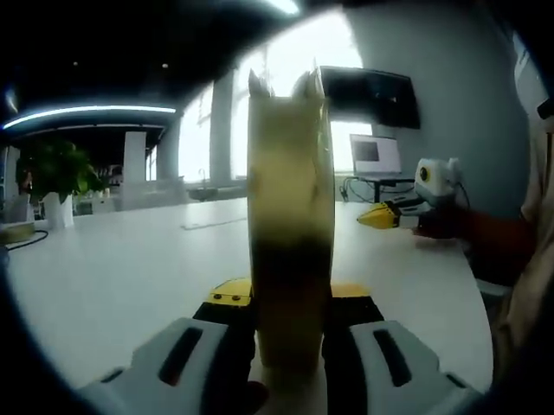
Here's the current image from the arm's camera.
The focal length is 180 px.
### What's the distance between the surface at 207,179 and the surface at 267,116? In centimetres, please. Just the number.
286.0

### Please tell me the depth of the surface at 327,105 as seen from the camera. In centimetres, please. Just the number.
7.3

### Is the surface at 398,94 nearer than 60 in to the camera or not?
yes

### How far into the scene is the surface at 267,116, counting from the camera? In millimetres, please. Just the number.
72

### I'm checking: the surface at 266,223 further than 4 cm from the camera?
yes

